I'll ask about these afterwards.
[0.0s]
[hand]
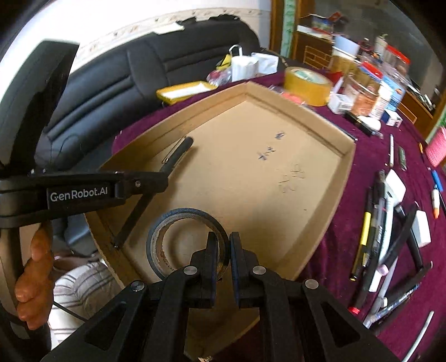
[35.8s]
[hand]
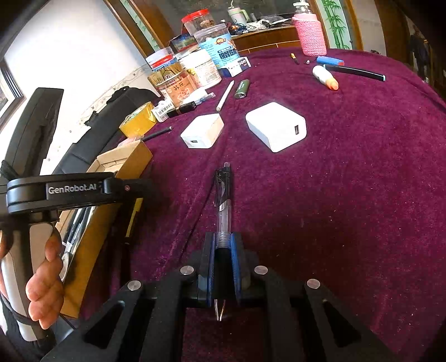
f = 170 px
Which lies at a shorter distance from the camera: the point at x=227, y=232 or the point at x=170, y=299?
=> The point at x=170, y=299 is closest.
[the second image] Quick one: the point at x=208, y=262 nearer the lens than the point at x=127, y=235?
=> Yes.
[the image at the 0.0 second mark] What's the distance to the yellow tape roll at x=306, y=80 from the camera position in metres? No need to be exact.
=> It's 0.25m away.
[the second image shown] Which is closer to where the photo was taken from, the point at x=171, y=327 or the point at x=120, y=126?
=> The nearer one is the point at x=171, y=327.
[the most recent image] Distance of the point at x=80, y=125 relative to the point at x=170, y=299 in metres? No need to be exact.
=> Just about 1.61m.
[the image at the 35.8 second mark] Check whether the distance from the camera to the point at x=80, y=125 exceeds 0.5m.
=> Yes.
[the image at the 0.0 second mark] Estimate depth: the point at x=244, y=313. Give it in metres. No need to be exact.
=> Around 0.11m.
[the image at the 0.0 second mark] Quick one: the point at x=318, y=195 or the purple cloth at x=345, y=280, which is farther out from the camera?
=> Probably the point at x=318, y=195.
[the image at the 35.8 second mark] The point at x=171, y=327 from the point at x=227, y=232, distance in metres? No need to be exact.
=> Estimated: 0.09m.
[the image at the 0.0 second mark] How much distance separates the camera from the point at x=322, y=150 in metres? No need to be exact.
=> Its depth is about 0.22m.
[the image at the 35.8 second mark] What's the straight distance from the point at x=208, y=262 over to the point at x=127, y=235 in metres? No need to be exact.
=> My estimate is 0.14m.
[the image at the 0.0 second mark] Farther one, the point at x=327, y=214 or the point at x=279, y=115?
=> That would be the point at x=279, y=115.
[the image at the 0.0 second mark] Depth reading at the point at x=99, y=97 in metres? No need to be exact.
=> About 0.66m from the camera.
